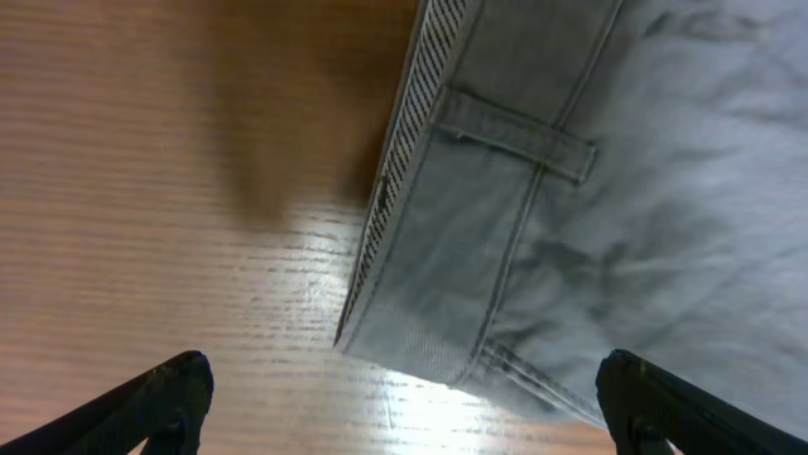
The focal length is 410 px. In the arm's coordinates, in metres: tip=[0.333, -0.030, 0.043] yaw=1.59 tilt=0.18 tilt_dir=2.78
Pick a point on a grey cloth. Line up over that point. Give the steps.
Grey cloth: at (596, 231)
Going straight down, the gripper lands at: (395, 280)
Offset right in the picture ≈ 0.072 m
Offset up in the picture ≈ 0.017 m
Picture right, in the arm's axes = (cos(yaw), sin(yaw)) = (cos(1.59), sin(1.59)) = (-0.019, 1.000)
Picture up, in the arm's axes = (-sin(yaw), cos(yaw)) = (-1.000, -0.019)
Move = offset right × picture right + offset up × picture up = 0.072 × (-0.019, 1.000) + 0.017 × (-1.000, -0.019) = (-0.018, 0.072) m
New position = tip + move = (0.333, -0.030) + (-0.018, 0.072) = (0.315, 0.042) m
Distance to move = √((-0.018)² + 0.072²) = 0.074 m
Lined up before moving (within 0.02 m)? 0.074 ≥ 0.02, so no
